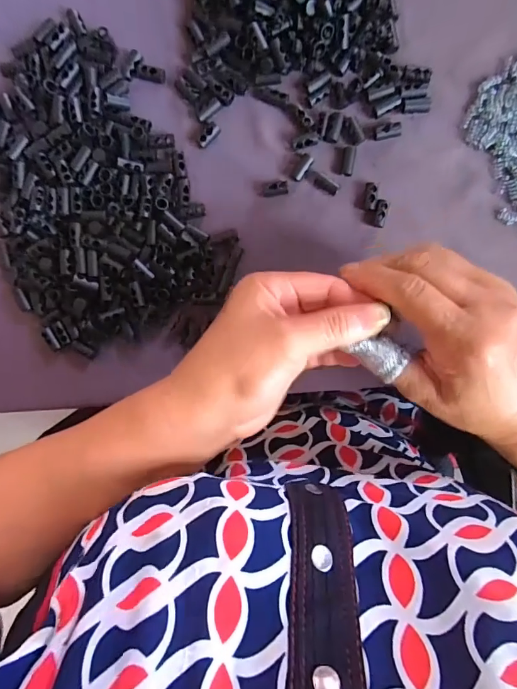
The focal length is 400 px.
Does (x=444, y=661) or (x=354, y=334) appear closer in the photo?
(x=444, y=661)

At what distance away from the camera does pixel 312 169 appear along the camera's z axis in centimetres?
28.3

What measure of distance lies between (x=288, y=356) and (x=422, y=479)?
0.125 metres

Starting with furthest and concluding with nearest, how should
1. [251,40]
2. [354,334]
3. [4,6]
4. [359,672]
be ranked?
[4,6]
[251,40]
[354,334]
[359,672]

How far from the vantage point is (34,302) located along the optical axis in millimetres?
298

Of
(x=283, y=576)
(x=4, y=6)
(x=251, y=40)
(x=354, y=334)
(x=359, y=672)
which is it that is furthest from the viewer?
(x=4, y=6)

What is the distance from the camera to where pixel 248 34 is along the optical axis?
0.263 m

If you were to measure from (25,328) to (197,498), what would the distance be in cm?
21.0

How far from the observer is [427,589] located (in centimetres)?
17.5

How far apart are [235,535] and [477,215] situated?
265mm

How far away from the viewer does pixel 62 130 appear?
0.279 meters

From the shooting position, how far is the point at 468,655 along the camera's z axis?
0.156 metres

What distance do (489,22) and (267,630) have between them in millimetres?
388

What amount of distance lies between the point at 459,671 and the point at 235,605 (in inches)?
3.48

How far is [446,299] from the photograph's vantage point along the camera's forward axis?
19.8 cm

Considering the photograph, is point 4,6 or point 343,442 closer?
point 343,442

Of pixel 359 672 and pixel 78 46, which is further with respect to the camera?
pixel 78 46

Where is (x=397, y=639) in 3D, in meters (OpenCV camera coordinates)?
(0.057, 0.121, 0.164)

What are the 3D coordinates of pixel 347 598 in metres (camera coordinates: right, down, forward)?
(0.038, 0.107, 0.170)

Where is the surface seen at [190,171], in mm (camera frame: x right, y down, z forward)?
(-49, -126, 291)

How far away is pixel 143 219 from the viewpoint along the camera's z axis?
11.13 inches

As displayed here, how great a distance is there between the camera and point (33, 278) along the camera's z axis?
0.964ft

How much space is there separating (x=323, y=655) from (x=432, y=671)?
1.70 inches
